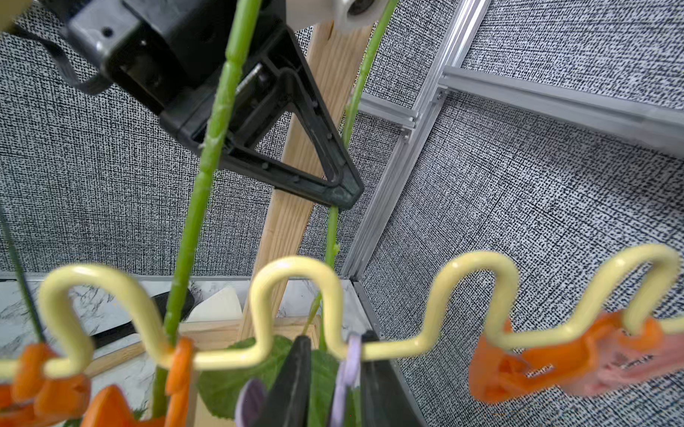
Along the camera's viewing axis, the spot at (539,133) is 0.346 meters out.
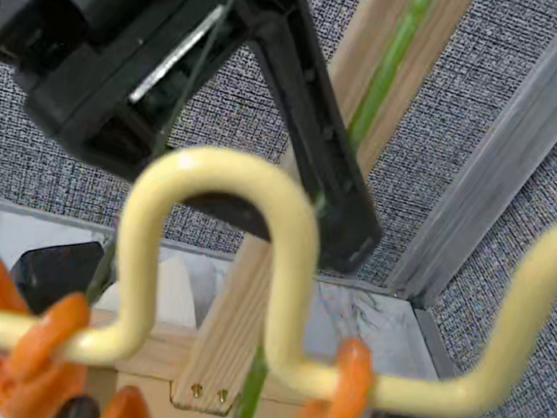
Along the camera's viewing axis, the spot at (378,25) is 0.257 meters out.
